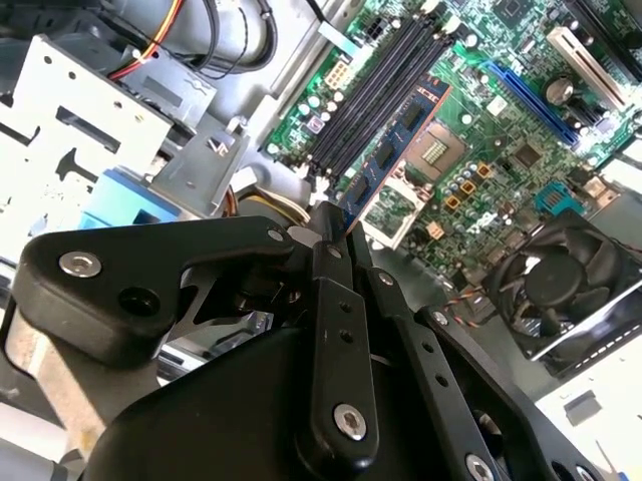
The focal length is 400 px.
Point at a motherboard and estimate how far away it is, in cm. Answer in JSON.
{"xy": [451, 180], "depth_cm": 35.1}
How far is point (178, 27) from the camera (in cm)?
29.6
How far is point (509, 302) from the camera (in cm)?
31.2
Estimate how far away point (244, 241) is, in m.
0.10
